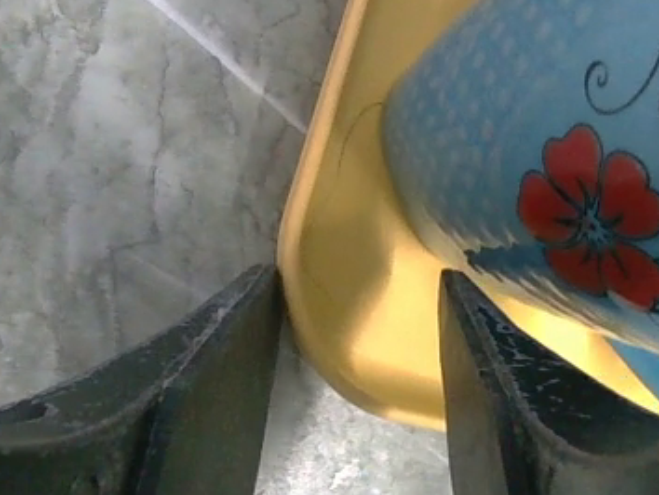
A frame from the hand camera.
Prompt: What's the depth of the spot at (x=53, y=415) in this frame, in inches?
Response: 3.3 inches

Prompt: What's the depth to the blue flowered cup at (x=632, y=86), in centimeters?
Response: 8.0 centimeters

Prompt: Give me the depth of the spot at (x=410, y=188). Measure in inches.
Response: 5.8 inches

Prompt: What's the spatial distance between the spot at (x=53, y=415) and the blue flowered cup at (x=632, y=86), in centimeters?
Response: 7.4 centimeters

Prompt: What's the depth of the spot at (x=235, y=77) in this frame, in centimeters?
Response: 15.1 centimeters

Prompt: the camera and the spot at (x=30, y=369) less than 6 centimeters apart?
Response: no

